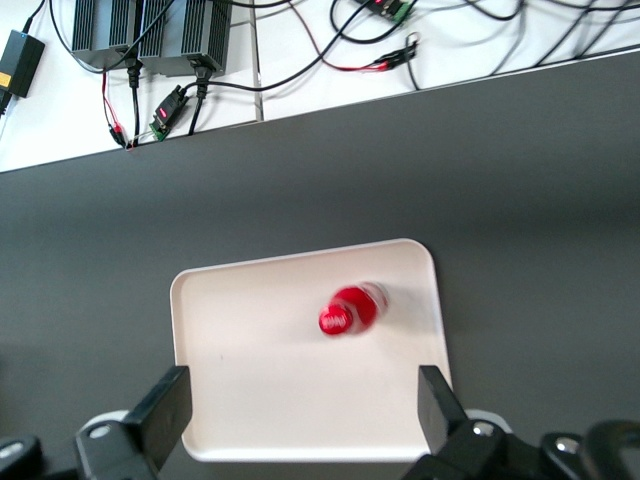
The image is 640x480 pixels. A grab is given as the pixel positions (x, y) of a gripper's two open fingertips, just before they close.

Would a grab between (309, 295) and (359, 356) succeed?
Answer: Yes

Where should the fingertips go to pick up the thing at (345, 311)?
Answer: [[340, 349], [346, 284]]

